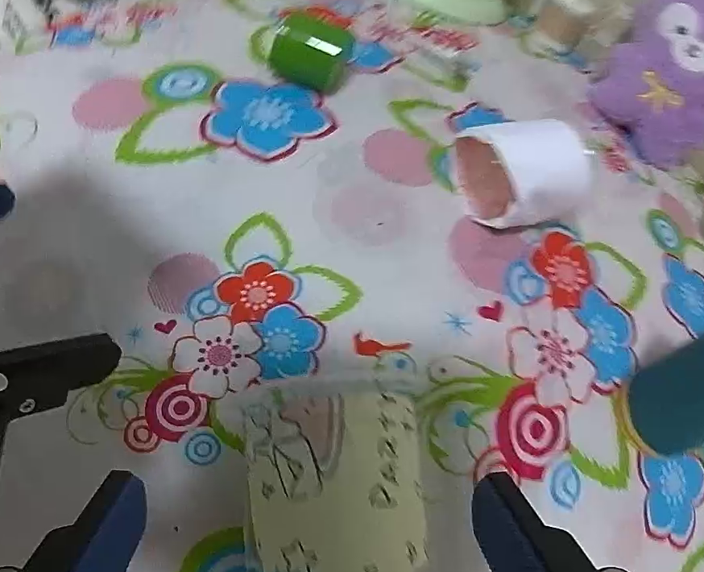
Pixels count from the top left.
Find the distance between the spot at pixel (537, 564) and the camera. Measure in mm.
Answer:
77 millimeters
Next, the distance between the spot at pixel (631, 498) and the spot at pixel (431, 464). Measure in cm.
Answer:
14.2 centimeters
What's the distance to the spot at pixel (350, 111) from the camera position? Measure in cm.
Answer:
34.5 centimeters
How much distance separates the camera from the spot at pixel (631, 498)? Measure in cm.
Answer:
24.9 centimeters
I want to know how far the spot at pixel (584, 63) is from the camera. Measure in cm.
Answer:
53.3 centimeters
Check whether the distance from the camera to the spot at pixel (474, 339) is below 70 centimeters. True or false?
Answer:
True
